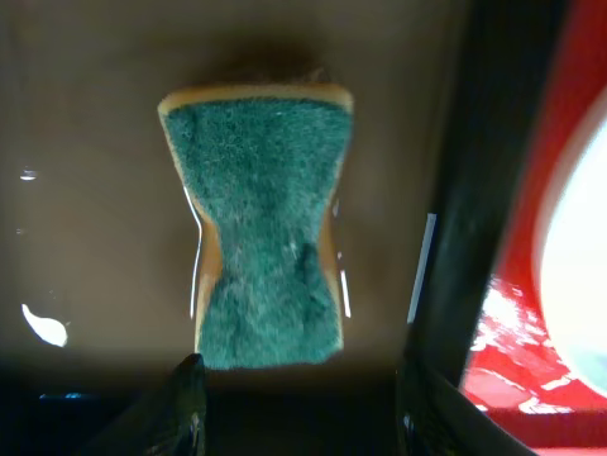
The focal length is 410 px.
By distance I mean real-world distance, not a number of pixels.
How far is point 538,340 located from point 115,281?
0.605 feet

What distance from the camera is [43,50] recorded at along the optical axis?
0.127 m

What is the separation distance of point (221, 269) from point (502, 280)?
0.116m

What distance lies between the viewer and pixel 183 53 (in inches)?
5.13

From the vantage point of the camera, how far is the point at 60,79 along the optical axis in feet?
0.428

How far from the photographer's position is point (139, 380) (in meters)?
0.181

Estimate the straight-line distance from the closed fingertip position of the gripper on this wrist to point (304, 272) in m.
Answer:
0.045

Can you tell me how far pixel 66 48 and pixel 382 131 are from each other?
10.5 cm

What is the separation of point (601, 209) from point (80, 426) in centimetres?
22.6

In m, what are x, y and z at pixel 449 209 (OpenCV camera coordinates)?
(0.054, -0.007, 0.150)

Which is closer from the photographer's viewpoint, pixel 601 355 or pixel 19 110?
pixel 19 110

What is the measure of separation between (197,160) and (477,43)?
0.095 meters

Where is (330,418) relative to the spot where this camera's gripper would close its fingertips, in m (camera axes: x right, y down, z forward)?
(0.012, 0.049, 0.084)

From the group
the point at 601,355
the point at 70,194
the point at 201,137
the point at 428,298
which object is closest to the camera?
the point at 201,137

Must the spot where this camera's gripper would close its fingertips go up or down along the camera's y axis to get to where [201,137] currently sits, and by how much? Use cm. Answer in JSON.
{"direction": "up", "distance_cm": 5.9}

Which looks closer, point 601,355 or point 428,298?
point 428,298

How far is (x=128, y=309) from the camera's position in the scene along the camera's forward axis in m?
0.166

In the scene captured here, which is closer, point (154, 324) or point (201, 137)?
point (201, 137)

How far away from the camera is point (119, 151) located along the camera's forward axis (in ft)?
0.462

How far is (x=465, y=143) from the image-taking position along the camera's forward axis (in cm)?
13.8

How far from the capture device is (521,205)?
0.518 ft

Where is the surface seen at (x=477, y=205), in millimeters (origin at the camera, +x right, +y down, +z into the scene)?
(57, -7, 134)

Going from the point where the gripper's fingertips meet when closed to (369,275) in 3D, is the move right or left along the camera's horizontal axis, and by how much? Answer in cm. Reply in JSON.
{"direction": "right", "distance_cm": 2.7}

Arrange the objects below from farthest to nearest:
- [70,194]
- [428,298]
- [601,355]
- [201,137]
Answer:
[601,355] → [428,298] → [70,194] → [201,137]

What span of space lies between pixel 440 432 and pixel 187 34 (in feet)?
0.416

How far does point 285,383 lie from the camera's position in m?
0.185

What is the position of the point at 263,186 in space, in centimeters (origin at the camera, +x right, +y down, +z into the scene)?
(-1.2, -1.2, 12.2)
